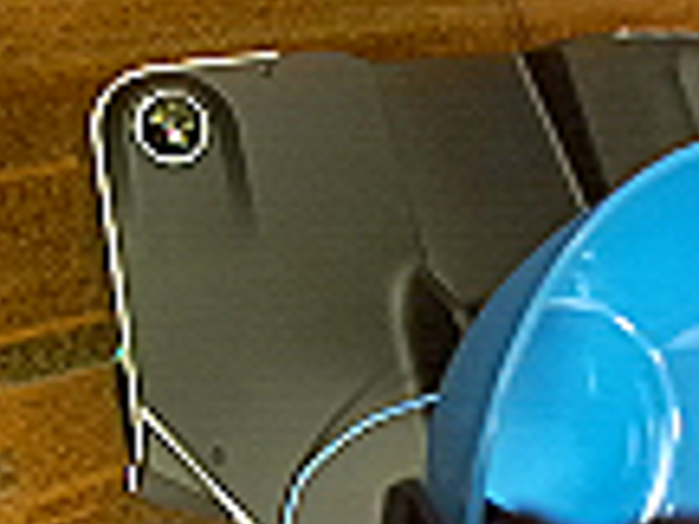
Say how far point x=158, y=449 is from point x=197, y=300. Give it in inches. Format: JSON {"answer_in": 5}
How far back from the lens is point x=158, y=449 in inches? Format: JSON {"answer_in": 15}
In this picture, how far from the camera is point x=592, y=87 in inches? Format: JSON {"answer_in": 22}
Please report the distance between the lens and point x=417, y=48. Give it in inches. Format: JSON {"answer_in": 33}
From this vantage point, how far off is point x=197, y=300 in inches? Format: JSON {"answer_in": 18}
How far is it from point x=592, y=87 over to point x=119, y=216 in inches? Format: JSON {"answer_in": 17}
What is the distance between the camera and point x=352, y=106 in inches? Format: JSON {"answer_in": 19}
